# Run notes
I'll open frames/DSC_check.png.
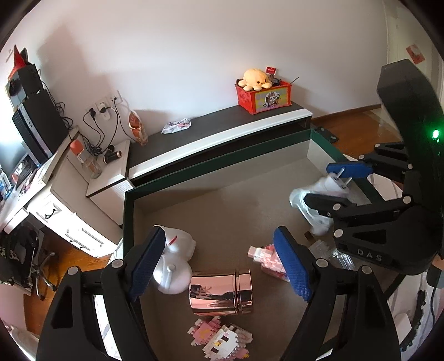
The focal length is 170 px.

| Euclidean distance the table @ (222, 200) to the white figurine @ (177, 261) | 4.3 inches |
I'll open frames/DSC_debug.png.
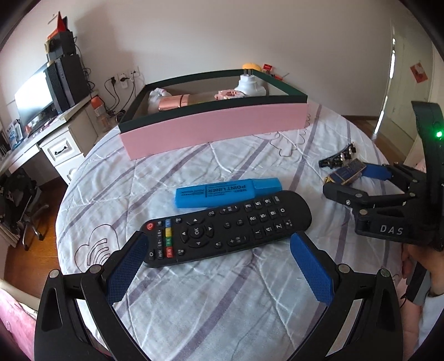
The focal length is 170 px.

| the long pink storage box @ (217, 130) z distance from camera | 8.9 inches |
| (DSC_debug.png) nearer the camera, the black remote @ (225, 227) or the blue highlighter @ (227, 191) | the black remote |
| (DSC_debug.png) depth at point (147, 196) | 6.9 inches |
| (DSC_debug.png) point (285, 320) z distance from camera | 3.2 inches |
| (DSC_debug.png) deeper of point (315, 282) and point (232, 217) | point (232, 217) |
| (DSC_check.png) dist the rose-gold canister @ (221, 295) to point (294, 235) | 4.4 inches |
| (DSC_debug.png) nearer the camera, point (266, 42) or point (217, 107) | point (217, 107) |
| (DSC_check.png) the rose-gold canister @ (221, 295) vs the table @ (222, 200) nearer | the rose-gold canister |
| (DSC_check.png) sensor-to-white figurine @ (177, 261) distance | 5.7 inches |
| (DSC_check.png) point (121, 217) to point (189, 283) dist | 41.3 inches |
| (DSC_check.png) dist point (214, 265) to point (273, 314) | 3.4 inches |
